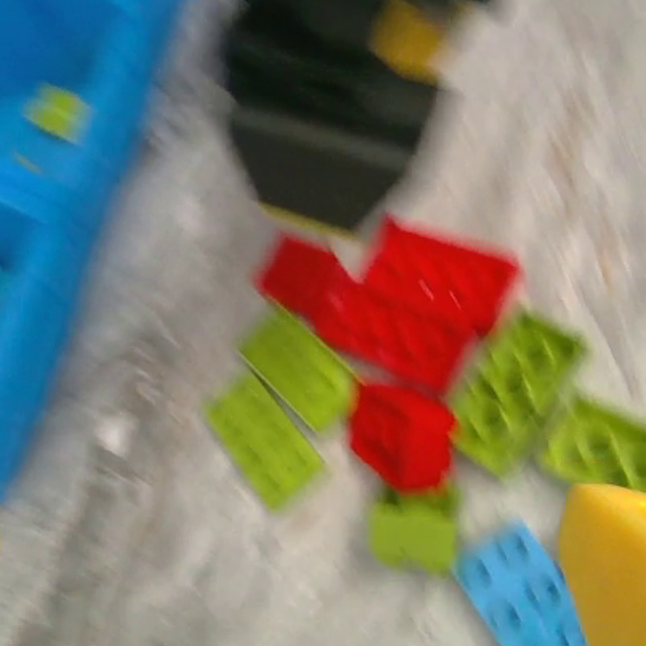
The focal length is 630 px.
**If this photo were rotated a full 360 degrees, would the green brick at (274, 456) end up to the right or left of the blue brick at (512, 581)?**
left

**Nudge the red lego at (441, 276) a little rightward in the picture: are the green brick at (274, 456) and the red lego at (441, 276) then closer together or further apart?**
further apart

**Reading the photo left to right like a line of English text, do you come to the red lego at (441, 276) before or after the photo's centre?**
after

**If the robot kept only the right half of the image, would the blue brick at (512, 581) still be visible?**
yes

